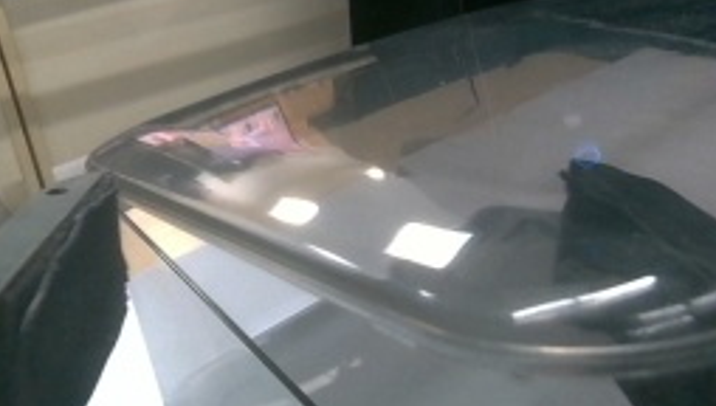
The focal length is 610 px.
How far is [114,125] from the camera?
1419mm

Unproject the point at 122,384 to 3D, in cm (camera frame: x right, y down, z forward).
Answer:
(-9.3, 7.2, 23.4)

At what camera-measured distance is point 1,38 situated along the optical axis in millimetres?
1158

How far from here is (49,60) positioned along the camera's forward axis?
1.25 meters

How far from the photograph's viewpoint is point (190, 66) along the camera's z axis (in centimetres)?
149.8

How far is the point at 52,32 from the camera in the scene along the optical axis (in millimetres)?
1235

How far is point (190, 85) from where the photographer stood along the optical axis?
1520 millimetres

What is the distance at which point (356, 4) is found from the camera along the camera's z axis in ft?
4.37

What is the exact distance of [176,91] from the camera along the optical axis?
150.1 cm

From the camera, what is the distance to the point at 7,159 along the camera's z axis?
1253 millimetres

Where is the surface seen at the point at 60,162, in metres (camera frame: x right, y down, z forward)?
(-0.701, -0.095, 1.360)
